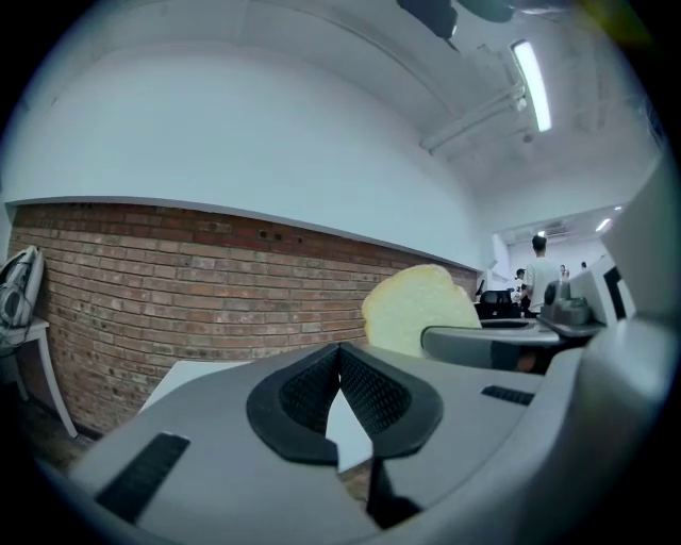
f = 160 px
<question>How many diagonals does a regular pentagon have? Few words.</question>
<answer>Five diagonals</answer>
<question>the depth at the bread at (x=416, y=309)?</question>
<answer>around 5.7 in</answer>
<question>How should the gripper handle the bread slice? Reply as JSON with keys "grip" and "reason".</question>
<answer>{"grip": "light, even pressure", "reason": "it's soft and could squash or tear"}</answer>
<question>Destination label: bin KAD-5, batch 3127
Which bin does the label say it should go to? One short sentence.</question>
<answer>It should go to bin KAD-5.</answer>
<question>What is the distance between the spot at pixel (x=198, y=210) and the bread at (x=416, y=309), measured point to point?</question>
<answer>around 35.6 in</answer>
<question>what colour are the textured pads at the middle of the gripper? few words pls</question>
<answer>Black</answer>
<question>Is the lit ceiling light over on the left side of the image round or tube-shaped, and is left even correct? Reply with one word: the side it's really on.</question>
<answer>Right</answer>
